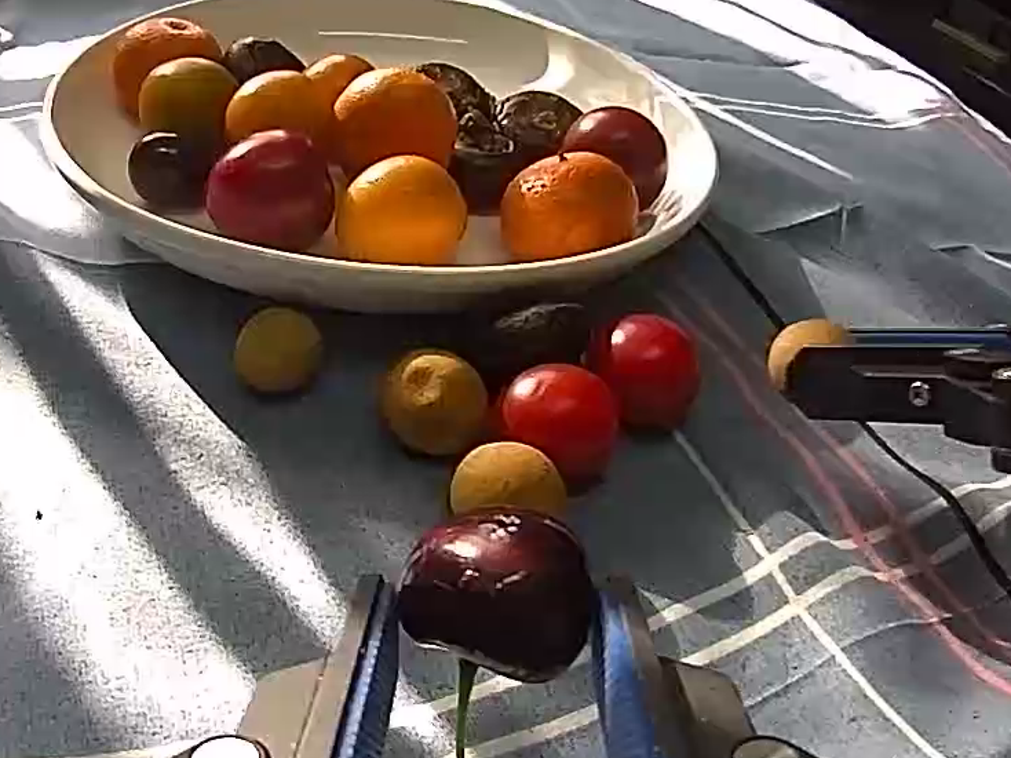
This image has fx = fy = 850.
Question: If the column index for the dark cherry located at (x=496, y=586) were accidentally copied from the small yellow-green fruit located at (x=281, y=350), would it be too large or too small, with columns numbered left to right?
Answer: too small

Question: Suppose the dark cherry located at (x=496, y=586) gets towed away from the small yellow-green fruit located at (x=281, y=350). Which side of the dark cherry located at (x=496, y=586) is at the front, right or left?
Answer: right

